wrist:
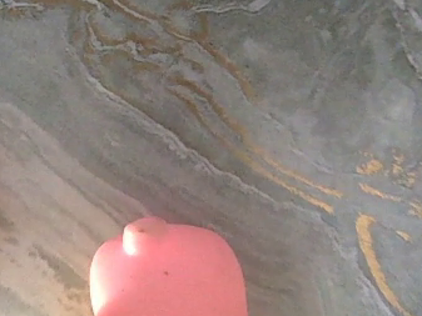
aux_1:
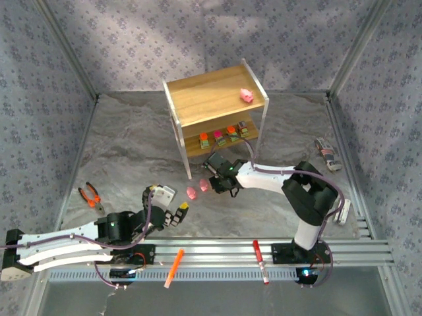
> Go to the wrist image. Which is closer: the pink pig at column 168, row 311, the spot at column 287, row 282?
the pink pig at column 168, row 311
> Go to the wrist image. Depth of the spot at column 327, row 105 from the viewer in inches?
4.1 inches
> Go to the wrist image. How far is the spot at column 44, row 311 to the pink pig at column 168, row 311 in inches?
1.8 inches
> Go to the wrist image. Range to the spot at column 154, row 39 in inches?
4.0 inches
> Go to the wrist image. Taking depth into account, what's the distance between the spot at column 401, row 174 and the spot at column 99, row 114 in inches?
2.5 inches
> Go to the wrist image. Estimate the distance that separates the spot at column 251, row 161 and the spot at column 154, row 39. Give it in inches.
1.3 inches
